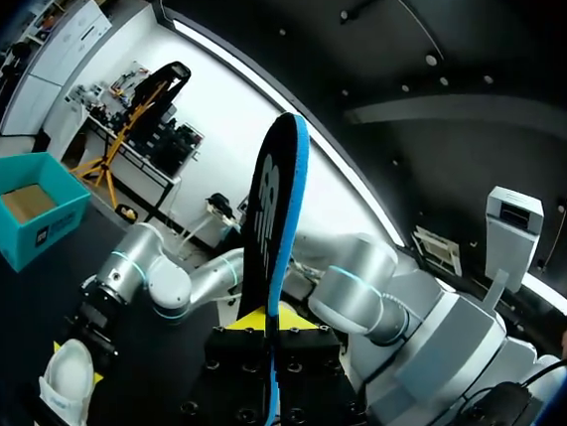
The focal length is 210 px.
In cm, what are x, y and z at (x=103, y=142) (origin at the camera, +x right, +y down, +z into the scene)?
(-259.2, -109.8, 209.8)

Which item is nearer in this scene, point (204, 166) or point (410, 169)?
point (204, 166)

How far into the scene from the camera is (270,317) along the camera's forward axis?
95 millimetres

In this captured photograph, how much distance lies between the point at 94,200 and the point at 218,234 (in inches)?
99.99

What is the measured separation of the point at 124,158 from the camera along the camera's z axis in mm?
2365

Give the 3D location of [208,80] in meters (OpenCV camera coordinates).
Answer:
(-1.079, -1.980, 2.522)

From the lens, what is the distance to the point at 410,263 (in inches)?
164.91

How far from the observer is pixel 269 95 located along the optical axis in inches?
114.16

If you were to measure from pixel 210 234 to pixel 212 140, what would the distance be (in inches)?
56.73

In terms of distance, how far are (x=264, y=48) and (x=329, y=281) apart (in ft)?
10.63

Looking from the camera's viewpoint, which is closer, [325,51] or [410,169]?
[325,51]

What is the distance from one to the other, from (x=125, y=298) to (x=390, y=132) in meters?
3.54

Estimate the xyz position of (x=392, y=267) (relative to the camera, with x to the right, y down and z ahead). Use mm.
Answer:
(206, 99, 346)

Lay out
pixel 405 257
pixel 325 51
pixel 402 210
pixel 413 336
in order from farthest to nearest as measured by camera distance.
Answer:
pixel 405 257, pixel 402 210, pixel 325 51, pixel 413 336

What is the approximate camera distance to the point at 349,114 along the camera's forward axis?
280.2 cm

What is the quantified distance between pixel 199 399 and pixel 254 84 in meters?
3.44

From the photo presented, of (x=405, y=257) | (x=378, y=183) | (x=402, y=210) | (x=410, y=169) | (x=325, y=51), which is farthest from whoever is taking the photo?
(x=405, y=257)

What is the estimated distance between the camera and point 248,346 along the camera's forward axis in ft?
0.22

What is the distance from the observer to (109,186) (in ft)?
5.78

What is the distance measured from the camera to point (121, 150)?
2318 millimetres

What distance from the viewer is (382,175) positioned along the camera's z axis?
3.48 metres

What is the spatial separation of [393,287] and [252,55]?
315.4cm

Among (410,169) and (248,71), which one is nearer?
(248,71)
